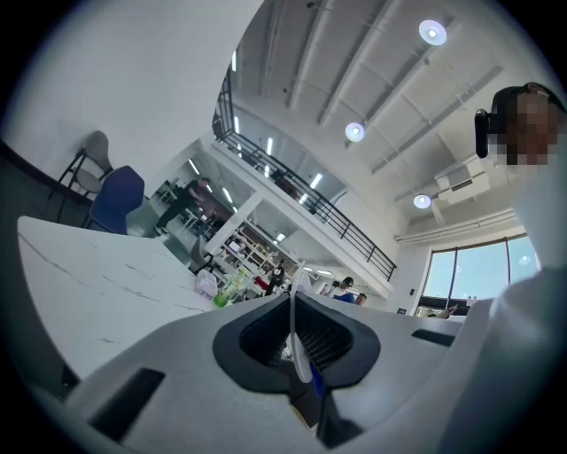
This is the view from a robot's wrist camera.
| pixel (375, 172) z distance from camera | 4.48 metres |
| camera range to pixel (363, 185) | 4.69 metres |
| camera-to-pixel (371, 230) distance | 4.57 metres |
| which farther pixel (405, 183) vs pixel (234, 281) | pixel (405, 183) |
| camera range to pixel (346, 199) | 4.65 metres |
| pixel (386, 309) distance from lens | 3.37 metres |
